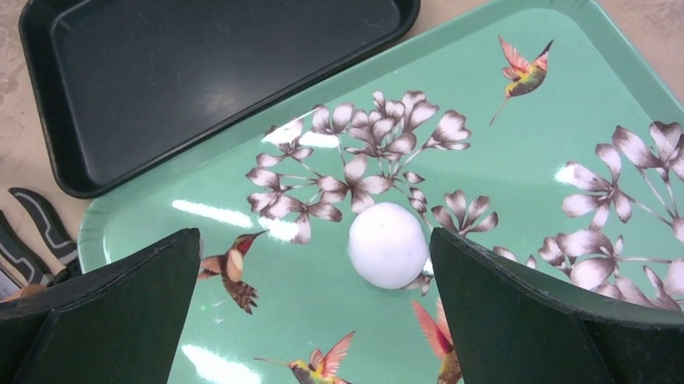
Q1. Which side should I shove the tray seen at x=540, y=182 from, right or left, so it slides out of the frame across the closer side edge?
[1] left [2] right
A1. [1] left

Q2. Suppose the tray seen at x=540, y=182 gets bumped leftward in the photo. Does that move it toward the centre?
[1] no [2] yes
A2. [2] yes

